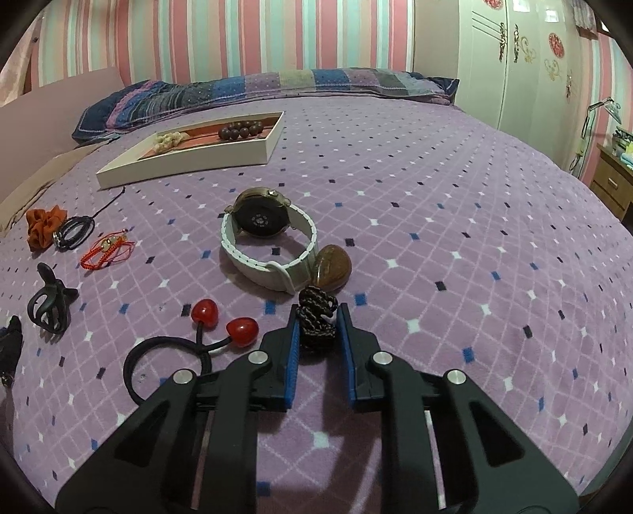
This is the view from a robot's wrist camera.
Q1. From where this photo was taken, how far away is the brown oval pendant at column 331, row 268, in cm?
A1. 13.7 centimeters

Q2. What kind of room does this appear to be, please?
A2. It appears to be a bedroom with striped walls.

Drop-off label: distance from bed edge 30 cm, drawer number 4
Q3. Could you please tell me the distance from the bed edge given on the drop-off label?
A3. 30 cm

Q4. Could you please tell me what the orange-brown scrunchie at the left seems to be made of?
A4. It seems to be made of soft, gathered fabric.

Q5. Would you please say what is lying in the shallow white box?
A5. A dark beaded bracelet and a pale beaded item are lying in the box.

